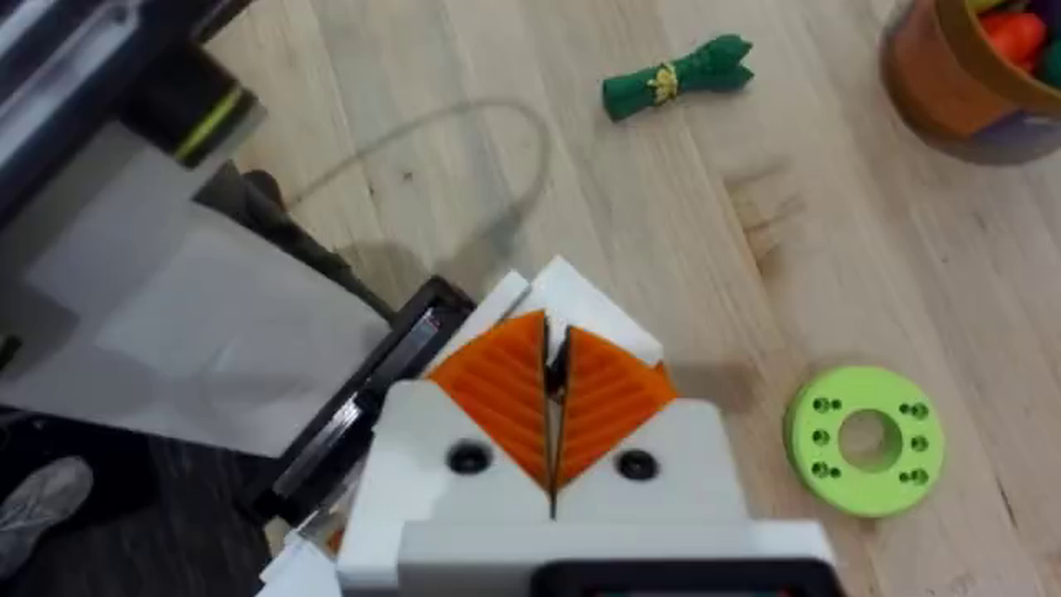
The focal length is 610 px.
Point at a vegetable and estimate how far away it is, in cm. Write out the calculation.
Pixel: (678, 75)
Opposite edges: (601, 96), (741, 60)
Apparent size = sqrt((741 - 601)^2 + (96 - 60)^2) = 145 px
Real size ≈ 9.3 cm
Distance from the camera = focal length * real size / apparent size = 610 * 9.3 / 145 = 39.1 cm
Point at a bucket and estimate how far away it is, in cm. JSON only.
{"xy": [972, 75], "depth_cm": 32.7}
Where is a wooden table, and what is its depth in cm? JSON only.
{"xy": [496, 100], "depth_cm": 42.1}
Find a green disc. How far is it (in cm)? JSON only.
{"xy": [864, 440], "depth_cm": 38.0}
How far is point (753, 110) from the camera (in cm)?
41.1
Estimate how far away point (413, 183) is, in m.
0.417
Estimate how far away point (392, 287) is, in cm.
41.0
